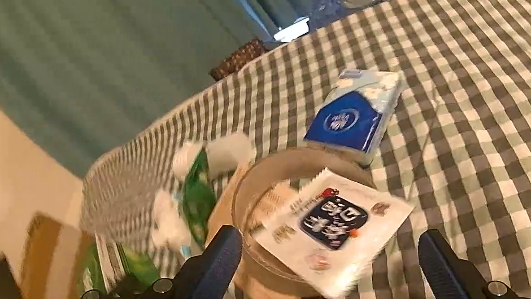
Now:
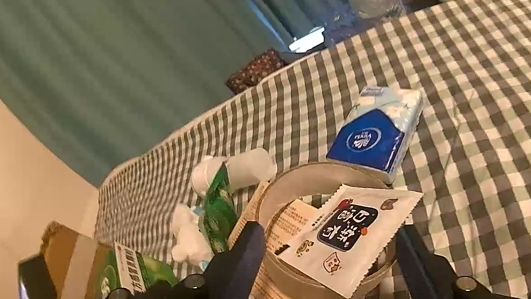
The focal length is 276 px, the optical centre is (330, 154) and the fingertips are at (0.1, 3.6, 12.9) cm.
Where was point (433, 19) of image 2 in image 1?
[414, 5]
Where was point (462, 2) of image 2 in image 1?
out of view
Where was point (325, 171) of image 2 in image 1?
[304, 157]
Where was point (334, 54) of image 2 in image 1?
[315, 39]
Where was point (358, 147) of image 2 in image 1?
[335, 129]
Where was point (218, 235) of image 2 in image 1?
[197, 218]
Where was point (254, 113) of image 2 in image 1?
[235, 99]
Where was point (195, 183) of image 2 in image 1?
[176, 169]
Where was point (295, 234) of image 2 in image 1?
[273, 215]
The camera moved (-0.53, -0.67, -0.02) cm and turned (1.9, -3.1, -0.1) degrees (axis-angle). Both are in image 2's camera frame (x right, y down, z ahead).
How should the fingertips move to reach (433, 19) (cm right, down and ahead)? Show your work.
Match in image 1: (414, 5)
Lens distortion: too large to triangulate
Depth by eye: about 23.9 cm
Right of the camera: about 10.2 cm
Down from the camera: about -13.4 cm
From the fingertips = (right, down, depth) - fingertips = (10.2, -13.4, 23.9) - (0.1, 3.6, 12.9) = (10.1, -17.0, 11.0) cm
Between the fingers? no
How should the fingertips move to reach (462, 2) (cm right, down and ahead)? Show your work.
Match in image 1: out of view, so can't triangulate
Depth by eye: about 22.8 cm
Right of the camera: about 13.5 cm
Down from the camera: about -15.5 cm
From the fingertips = (right, down, depth) - fingertips = (13.5, -15.5, 22.8) - (0.1, 3.6, 12.9) = (13.4, -19.1, 9.9) cm
Between the fingers? no
